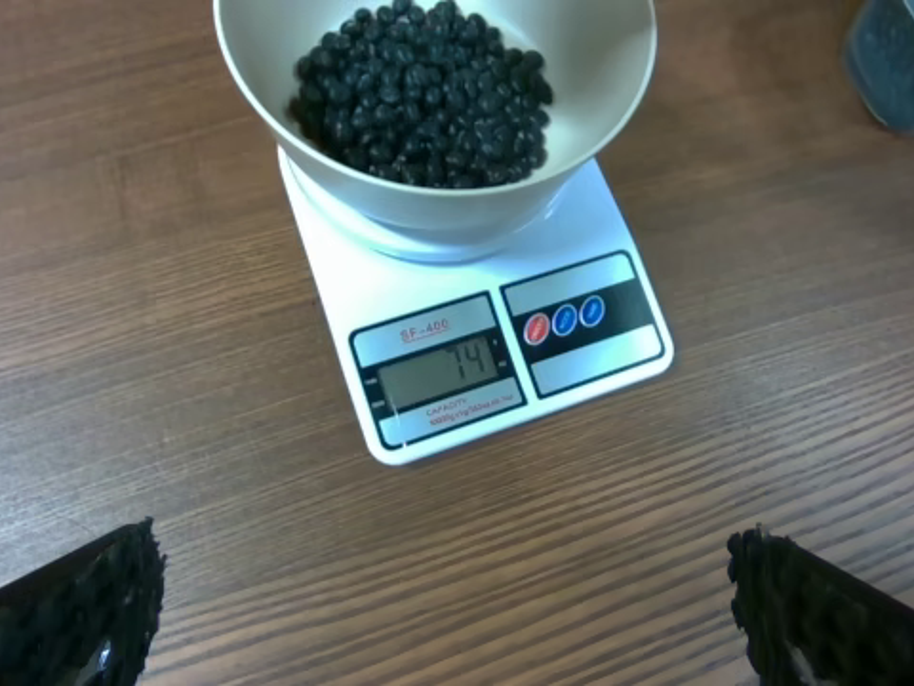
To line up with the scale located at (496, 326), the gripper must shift right.
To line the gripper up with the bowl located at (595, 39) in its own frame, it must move 7.4 cm up.
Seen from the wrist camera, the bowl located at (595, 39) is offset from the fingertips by 6.0 cm right.
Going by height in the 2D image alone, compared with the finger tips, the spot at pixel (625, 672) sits lower.
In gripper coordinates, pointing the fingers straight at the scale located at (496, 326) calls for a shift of 1.6 cm right and 4.6 cm down.
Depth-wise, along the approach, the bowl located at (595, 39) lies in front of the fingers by 24.0 cm.
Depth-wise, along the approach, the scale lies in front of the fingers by 19.0 cm.
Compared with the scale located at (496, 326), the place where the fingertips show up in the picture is lower.
